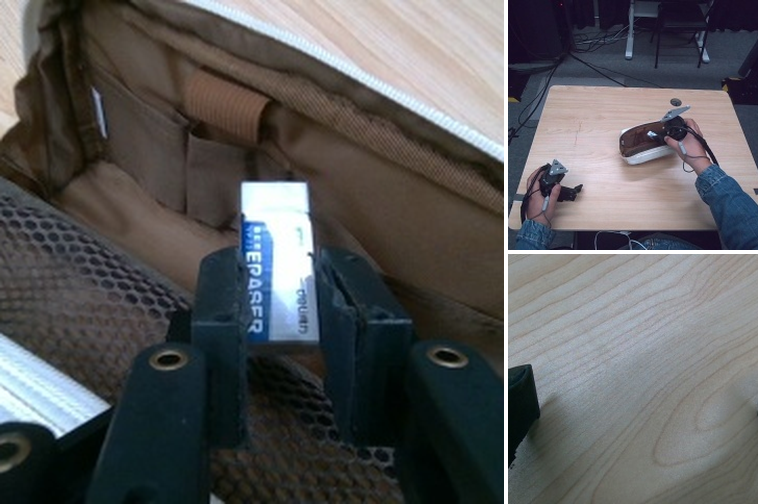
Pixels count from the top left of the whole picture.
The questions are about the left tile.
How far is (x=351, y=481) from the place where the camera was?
0.374ft

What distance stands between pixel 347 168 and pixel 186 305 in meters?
0.060

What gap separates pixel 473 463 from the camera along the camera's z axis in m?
0.051

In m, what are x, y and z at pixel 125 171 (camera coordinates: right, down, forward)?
(-0.056, -0.035, 0.198)

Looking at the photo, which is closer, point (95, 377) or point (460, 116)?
point (95, 377)

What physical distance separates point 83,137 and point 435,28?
8.21 inches

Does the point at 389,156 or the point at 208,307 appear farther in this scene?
the point at 389,156

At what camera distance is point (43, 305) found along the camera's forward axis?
5.10 inches

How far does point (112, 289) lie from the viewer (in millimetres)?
133

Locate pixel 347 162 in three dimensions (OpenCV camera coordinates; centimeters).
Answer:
(2.6, -2.5, 12.6)

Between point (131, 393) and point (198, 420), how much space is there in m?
0.011

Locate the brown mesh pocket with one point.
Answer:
(28,284)

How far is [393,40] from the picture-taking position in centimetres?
25.9

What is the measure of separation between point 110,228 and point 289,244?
116mm

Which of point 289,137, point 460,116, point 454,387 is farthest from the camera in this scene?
point 460,116

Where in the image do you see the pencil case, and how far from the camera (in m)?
[429,211], 0.120 m

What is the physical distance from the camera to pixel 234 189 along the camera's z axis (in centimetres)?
16.6

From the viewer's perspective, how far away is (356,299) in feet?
0.262

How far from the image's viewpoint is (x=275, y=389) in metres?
0.120
